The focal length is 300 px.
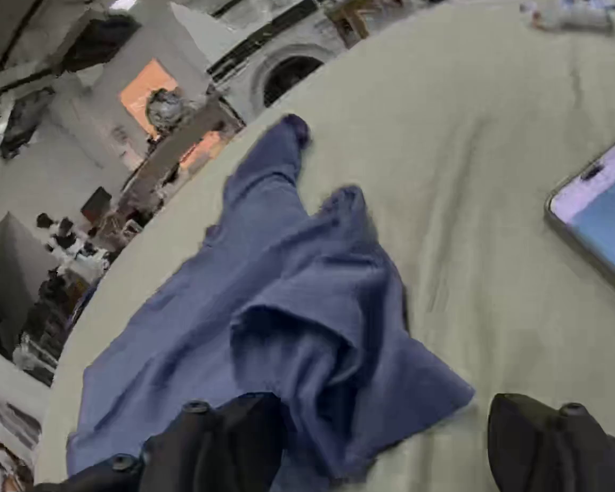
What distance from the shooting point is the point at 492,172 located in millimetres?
156

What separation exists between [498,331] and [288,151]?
29.8cm

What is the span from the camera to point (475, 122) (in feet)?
0.65

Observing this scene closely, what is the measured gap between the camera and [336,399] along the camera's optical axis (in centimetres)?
9.9

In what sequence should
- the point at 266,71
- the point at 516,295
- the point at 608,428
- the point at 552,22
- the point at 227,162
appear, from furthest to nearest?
1. the point at 266,71
2. the point at 227,162
3. the point at 552,22
4. the point at 516,295
5. the point at 608,428

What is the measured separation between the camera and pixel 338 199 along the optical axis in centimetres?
21.0

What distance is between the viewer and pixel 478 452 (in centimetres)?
8.0

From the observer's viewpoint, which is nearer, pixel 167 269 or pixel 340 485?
pixel 340 485

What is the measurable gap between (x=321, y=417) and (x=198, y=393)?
0.10 m

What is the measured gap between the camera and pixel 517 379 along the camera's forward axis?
8.7 centimetres

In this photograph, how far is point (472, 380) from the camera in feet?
0.33

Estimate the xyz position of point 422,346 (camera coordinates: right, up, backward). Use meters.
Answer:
(0.039, -0.035, -0.096)

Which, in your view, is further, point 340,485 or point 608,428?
point 340,485

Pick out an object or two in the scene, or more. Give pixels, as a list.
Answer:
- shirt (294,322)

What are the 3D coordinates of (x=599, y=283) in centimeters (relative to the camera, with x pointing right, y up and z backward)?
(11.6, -1.4, -8.2)

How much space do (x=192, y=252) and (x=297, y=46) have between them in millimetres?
1195

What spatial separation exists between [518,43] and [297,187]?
31.1cm

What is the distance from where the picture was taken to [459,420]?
0.09 m
